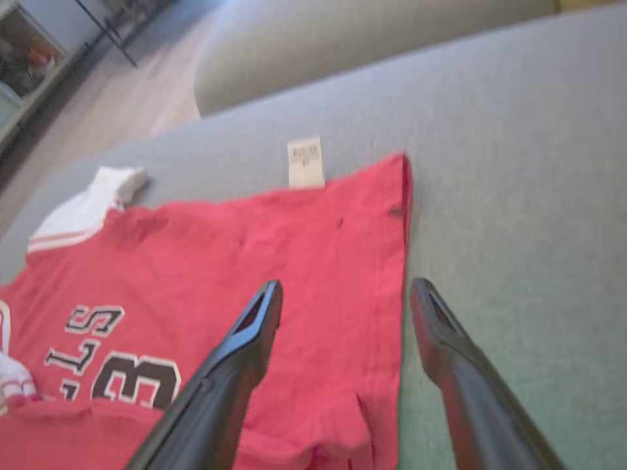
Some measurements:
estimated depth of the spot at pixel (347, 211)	212mm
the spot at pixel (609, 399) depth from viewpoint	113mm
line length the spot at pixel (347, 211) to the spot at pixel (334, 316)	70mm
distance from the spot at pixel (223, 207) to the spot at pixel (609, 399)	257mm
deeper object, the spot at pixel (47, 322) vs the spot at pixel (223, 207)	The spot at pixel (47, 322)
